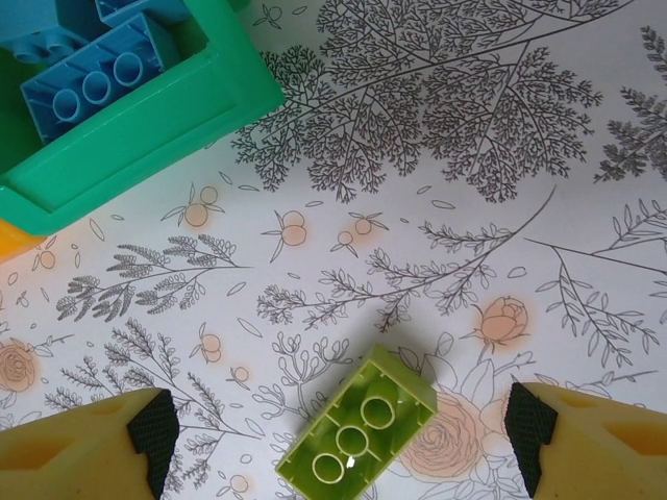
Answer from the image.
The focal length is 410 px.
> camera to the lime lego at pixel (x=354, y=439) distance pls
Roughly 15.9cm.
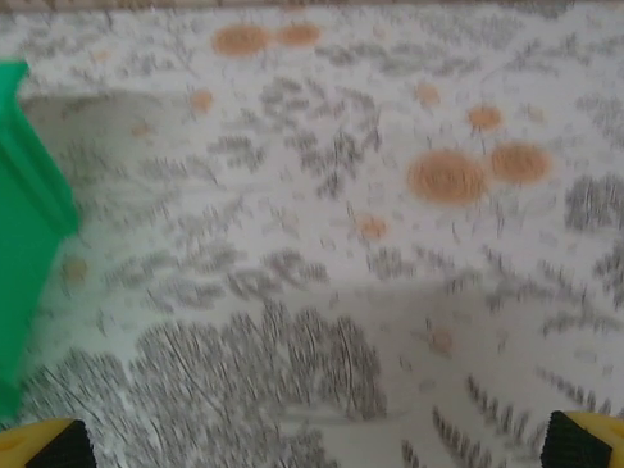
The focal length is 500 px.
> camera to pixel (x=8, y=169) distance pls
Roughly 20.2cm.
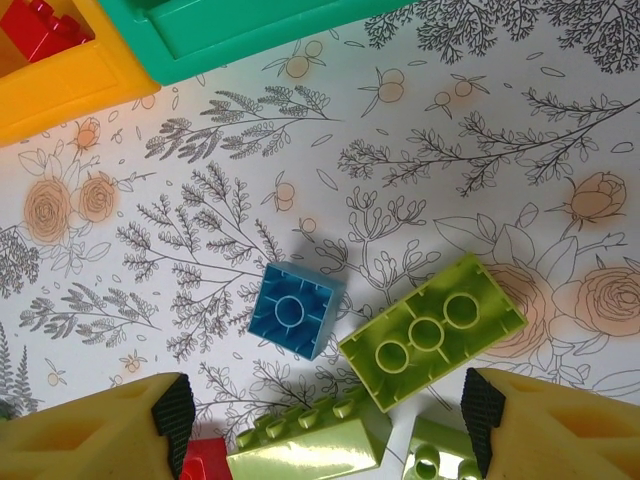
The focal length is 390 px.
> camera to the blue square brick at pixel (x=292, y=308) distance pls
Roughly 16.9cm.
